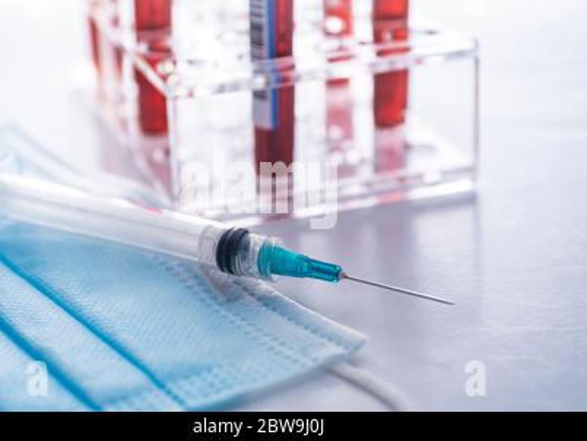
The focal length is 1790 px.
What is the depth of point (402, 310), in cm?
39.9
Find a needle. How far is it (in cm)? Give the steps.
Position in the image: (397, 289)
Endpoints: (340, 275), (453, 304)
Size in the image = √((453 - 340)² + (304 - 275)²) = 117 px
Real size ≈ 2.6 cm
Depth = focal length × real size / size in the image = 1790 × 2.6 / 117 = 39.8 cm
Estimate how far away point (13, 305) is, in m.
0.40
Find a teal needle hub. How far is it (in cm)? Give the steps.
Position in the image: (295, 265)
Endpoints: (259, 256), (340, 275)
Size in the image = √((340 - 259)² + (275 - 256)²) = 83 px
Real size ≈ 1.9 cm
Depth = focal length × real size / size in the image = 1790 × 1.9 / 83 = 41.0 cm
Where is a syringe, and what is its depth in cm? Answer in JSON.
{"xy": [137, 229], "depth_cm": 42.4}
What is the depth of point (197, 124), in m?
0.52
